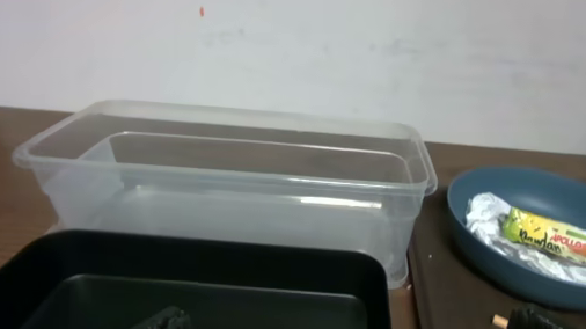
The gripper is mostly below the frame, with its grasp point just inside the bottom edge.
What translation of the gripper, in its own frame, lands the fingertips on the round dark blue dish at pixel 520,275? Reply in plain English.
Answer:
The TCP reaches the round dark blue dish at pixel 520,275 after a tool-frame translation of 14.0 centimetres to the right, 12.1 centimetres down and 17.3 centimetres forward.
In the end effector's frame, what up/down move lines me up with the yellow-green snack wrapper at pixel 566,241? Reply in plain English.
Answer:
The gripper's vertical error to the yellow-green snack wrapper at pixel 566,241, expressed in its own frame, is 13.0 centimetres down.
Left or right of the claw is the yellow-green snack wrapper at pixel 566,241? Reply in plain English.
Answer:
Relative to the end effector, the yellow-green snack wrapper at pixel 566,241 falls on the right.
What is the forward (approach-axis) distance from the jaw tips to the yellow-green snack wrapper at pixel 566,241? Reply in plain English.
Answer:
Ignoring sideways offset, the yellow-green snack wrapper at pixel 566,241 is ahead of the fingertips along the gripper's axis by 23.6 centimetres.
